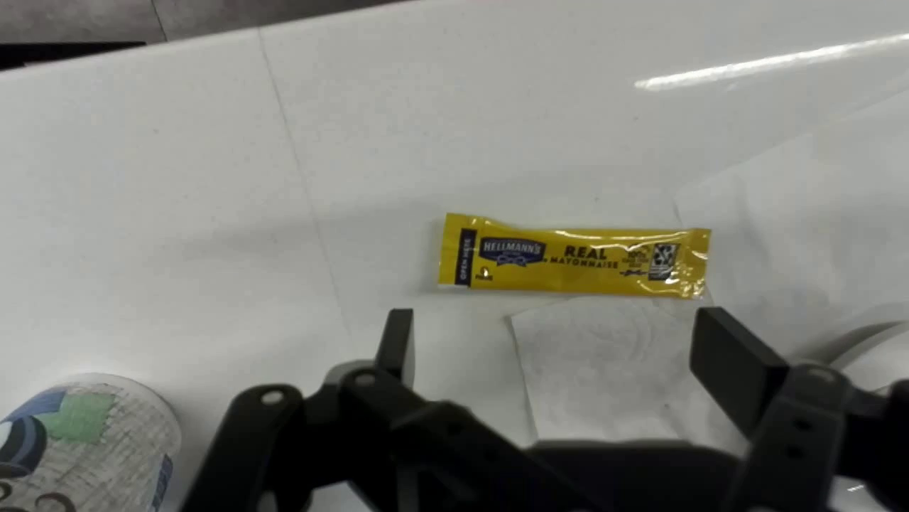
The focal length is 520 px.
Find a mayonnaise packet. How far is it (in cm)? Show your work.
Pixel: (575, 260)
Endpoints: (440, 249), (707, 265)
Span in pixels = √((707 - 440)² + (265 - 249)²) = 267 px
Physical span ≈ 10.9 cm
Distance from the camera = focal length · physical span / span in pixels = 520 · 10.9 / 267 = 21.2 cm
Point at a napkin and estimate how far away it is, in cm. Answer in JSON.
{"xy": [596, 370], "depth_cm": 23.4}
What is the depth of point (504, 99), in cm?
18.4
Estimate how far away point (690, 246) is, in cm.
20.9
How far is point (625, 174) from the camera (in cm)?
19.9
